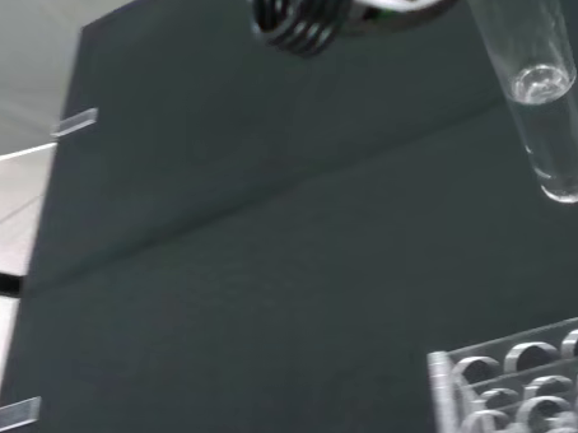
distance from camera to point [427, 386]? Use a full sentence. Point [427, 386] lies at roughly 16.1 in from the camera.
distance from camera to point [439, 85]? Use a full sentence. Point [439, 85] lies at roughly 20.8 in from the camera.
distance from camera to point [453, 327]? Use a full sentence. Point [453, 327] lies at roughly 16.5 in from the camera.
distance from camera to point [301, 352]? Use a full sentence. Point [301, 352] lies at roughly 18.1 in from the camera.
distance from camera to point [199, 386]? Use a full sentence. Point [199, 386] lies at roughly 18.9 in from the camera.
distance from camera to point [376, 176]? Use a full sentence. Point [376, 176] lies at roughly 20.0 in from the camera.
